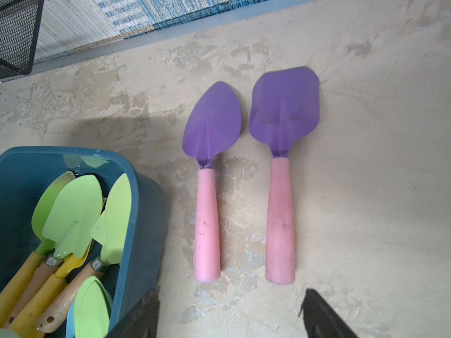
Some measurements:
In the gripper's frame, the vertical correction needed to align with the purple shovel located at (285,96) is 0.069 m up.
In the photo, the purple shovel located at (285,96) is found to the right of the gripper.
